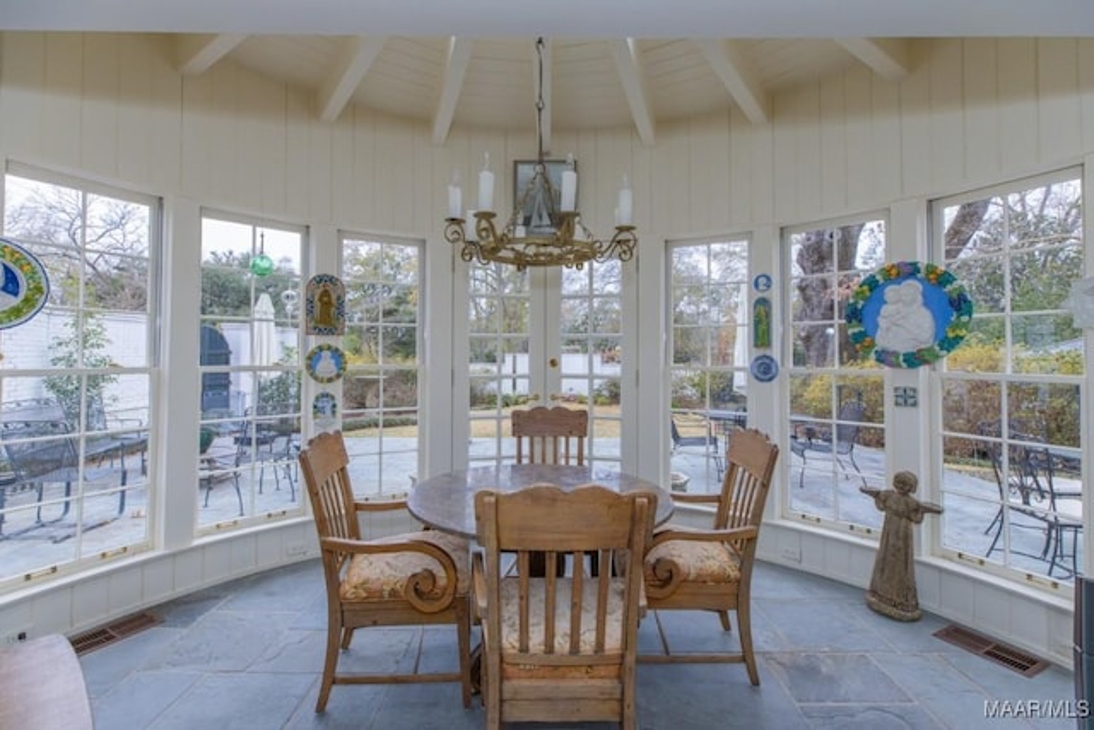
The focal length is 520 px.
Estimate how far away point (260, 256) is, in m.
3.23
